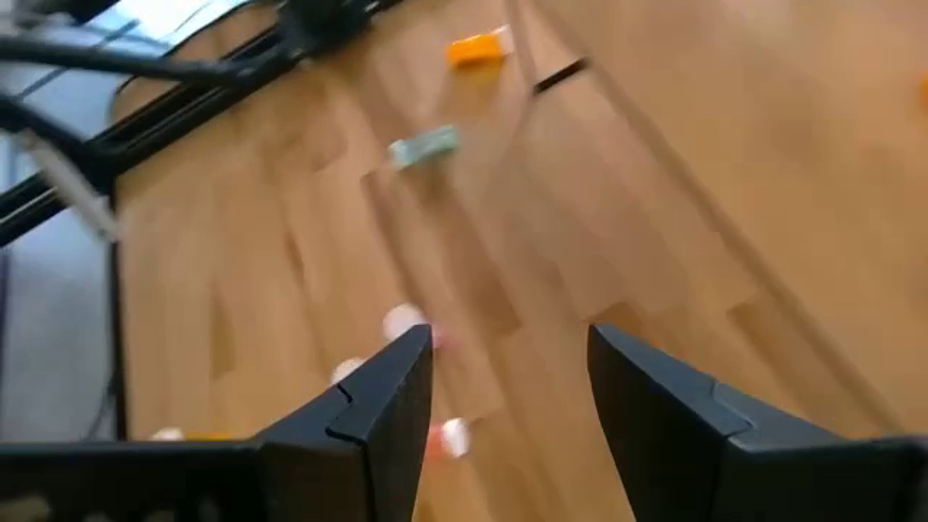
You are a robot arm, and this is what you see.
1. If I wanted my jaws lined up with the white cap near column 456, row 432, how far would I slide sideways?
25 millimetres to the left
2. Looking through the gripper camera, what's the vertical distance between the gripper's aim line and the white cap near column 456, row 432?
201 millimetres down
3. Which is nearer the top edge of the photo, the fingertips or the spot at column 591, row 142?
the spot at column 591, row 142
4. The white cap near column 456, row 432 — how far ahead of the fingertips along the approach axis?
about 203 millimetres
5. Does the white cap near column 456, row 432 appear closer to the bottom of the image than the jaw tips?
yes
